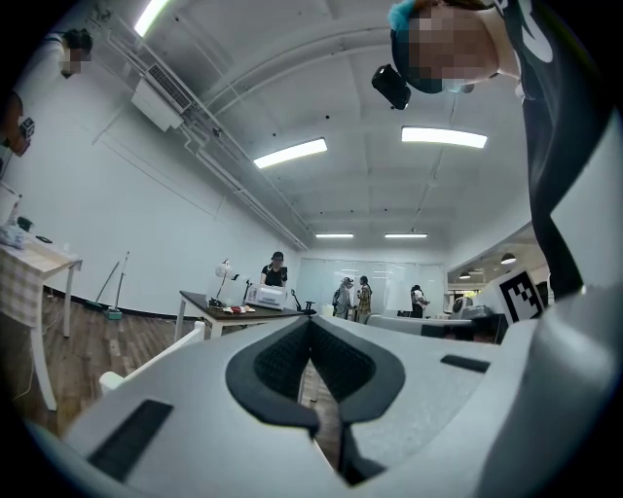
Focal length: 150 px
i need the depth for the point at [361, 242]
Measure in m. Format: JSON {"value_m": 5.33}
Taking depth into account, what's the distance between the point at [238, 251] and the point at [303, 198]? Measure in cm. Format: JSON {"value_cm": 246}
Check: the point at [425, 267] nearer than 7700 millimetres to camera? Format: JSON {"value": true}
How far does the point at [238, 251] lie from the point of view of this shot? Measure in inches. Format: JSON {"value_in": 133}
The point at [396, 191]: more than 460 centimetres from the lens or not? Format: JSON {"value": false}
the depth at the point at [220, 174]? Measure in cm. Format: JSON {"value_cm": 233}
